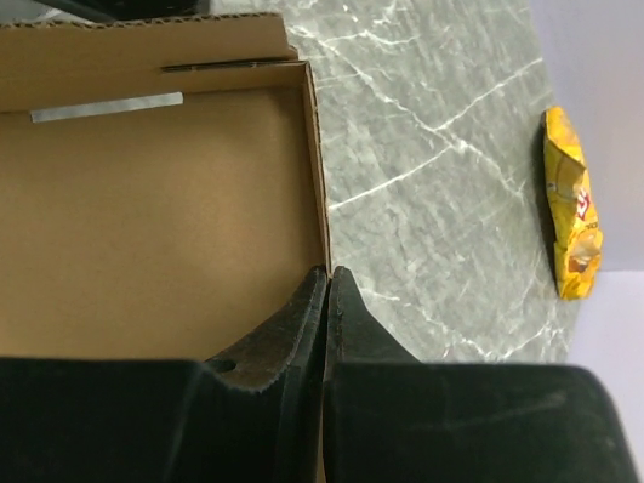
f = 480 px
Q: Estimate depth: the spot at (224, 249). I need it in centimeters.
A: About 15.8 cm
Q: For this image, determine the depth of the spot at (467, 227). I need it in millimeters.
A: About 435 mm
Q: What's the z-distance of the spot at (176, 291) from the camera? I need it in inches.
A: About 6.2 in
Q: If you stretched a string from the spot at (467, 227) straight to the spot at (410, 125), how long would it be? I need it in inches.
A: About 4.7 in
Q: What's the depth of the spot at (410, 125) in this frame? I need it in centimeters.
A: About 37.1 cm
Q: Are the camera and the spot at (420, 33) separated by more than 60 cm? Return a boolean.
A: False
